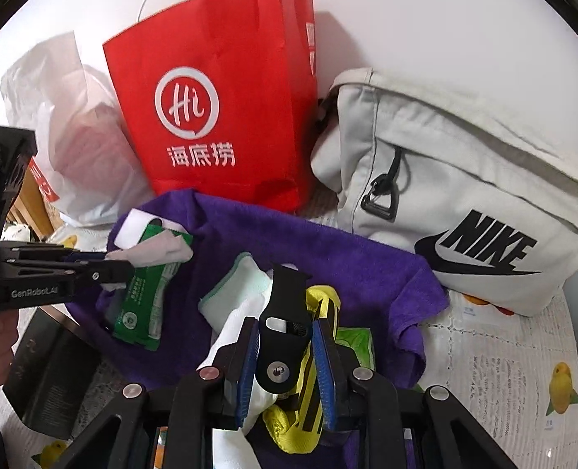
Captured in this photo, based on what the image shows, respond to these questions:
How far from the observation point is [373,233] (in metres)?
0.234

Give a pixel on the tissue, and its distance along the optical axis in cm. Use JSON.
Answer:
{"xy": [152, 250], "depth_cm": 20.7}

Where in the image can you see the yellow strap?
(314, 383)

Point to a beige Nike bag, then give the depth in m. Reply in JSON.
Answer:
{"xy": [467, 193], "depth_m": 0.166}

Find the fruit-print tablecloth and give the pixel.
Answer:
(508, 371)

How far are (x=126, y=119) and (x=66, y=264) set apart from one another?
0.226m

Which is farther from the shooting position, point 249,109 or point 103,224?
point 103,224

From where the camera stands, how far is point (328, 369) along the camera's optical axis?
79 mm

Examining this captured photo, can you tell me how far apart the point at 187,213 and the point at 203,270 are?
0.281 feet

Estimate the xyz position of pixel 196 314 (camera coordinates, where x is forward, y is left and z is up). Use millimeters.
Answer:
(217, 86, -73)

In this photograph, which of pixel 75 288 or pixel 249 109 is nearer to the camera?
pixel 75 288

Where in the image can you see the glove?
[234, 331]

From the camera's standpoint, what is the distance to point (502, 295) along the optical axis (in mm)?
185

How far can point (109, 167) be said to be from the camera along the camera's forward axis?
29.4 cm

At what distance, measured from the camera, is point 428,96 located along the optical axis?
15.4 cm

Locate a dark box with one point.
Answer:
[48,367]

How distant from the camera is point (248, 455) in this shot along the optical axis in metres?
0.084

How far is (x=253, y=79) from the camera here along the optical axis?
20.2cm

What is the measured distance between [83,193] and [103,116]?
0.124 m

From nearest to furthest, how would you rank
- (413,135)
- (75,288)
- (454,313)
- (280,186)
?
(75,288), (413,135), (454,313), (280,186)

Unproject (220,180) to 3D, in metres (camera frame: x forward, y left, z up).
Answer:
(0.290, 0.080, 0.065)

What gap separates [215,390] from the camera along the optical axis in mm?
67

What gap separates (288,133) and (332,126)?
52mm
